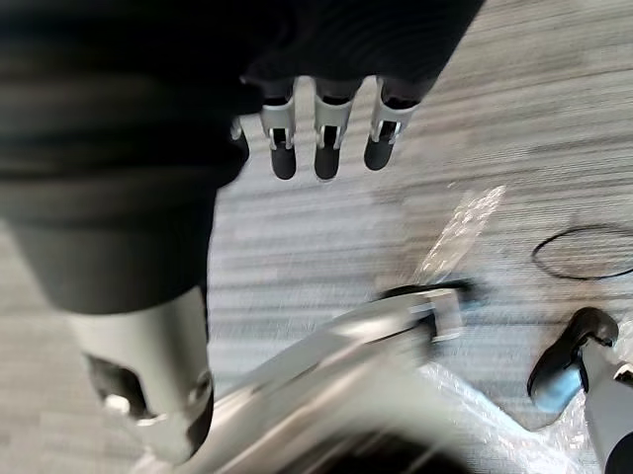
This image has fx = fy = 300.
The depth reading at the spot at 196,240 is 63mm.
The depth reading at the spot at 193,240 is 62mm.
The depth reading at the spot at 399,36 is 63mm.
